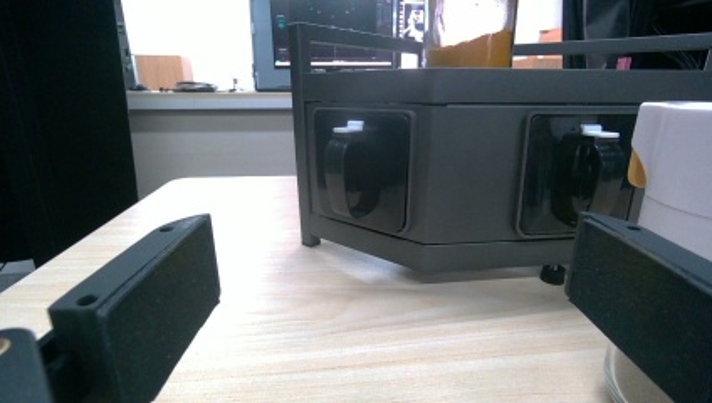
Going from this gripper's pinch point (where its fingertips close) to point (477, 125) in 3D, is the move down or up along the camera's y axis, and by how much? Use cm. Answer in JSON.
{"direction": "up", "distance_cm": 5.0}

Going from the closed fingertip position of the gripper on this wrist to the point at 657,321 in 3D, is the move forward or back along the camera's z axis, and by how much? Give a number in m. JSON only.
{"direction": "back", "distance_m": 0.043}

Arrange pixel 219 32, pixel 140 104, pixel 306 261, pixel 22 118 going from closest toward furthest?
pixel 306 261 → pixel 22 118 → pixel 140 104 → pixel 219 32

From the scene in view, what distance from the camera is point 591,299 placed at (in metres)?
0.087

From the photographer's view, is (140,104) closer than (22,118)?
No

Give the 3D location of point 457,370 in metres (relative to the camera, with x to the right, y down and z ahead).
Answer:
(0.044, 0.073, 0.159)

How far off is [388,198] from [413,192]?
0.017 metres

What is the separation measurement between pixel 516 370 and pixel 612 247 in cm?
10.0

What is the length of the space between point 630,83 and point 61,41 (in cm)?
147.0

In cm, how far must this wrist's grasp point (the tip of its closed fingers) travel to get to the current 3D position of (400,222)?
10.7

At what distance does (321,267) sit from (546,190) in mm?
150

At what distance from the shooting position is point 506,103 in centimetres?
19.9

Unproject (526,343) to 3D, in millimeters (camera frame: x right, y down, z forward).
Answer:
(83, 68, 176)

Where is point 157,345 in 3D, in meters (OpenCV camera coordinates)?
(-0.036, 0.026, 0.066)

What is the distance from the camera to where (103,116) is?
46.74 inches

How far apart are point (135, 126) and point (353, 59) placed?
105.6cm

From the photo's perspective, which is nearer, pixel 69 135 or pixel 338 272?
pixel 338 272

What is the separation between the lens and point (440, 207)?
209mm

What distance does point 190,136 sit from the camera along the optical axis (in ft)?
5.044

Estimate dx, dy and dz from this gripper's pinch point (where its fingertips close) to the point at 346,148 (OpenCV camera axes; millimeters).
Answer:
(-15, -38, 92)

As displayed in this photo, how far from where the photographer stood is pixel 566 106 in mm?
203

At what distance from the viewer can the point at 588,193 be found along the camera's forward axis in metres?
0.194

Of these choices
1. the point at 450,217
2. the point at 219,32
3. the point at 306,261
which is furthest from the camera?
the point at 219,32

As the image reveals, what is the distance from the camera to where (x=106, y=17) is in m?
1.144

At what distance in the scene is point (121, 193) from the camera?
123.7 cm

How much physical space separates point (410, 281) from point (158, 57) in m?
3.730

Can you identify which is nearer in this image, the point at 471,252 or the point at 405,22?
the point at 471,252
